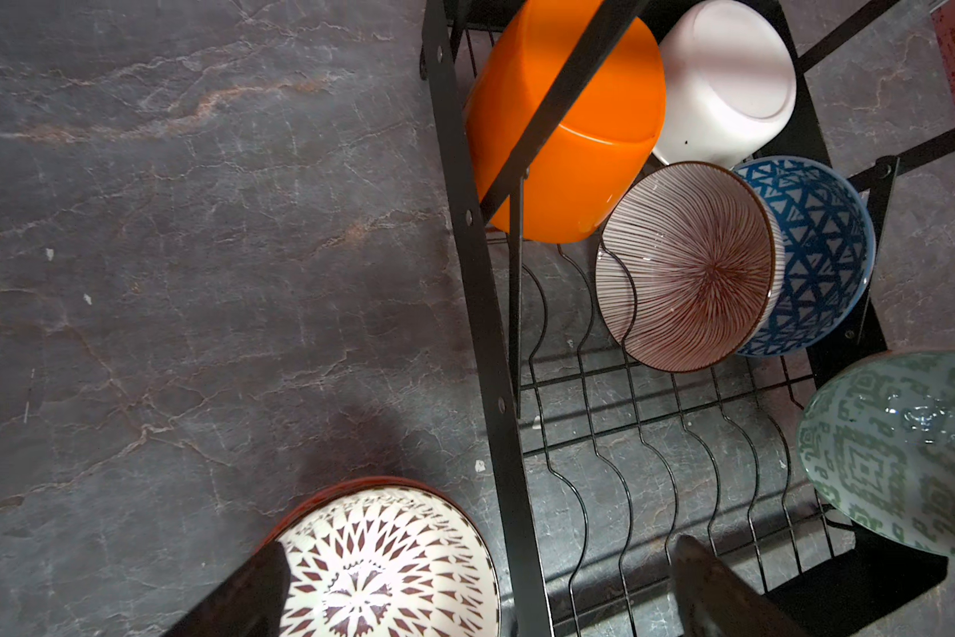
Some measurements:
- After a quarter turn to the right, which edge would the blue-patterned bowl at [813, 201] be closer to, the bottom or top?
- Bottom
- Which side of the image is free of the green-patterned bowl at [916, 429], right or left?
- Left
